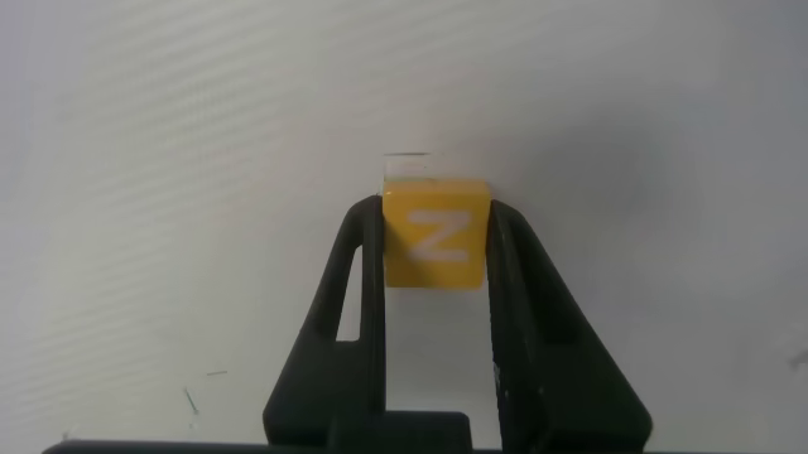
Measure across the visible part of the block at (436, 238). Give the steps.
True span ≈ 3.2 cm
Edge pixels: (436, 179), (436, 288)
Span in pixels = 288 - 179 = 109 px
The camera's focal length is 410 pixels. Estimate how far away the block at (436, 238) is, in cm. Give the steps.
Depth = focal length * true span / span in pixels = 410 * 3.2 / 109 = 12.0 cm
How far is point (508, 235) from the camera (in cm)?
10.5
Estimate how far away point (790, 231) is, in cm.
13.6
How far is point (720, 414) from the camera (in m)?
0.166
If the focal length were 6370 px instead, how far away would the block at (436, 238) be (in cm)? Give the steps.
Depth = focal length * true span / span in pixels = 6370 * 3.2 / 109 = 187.0 cm
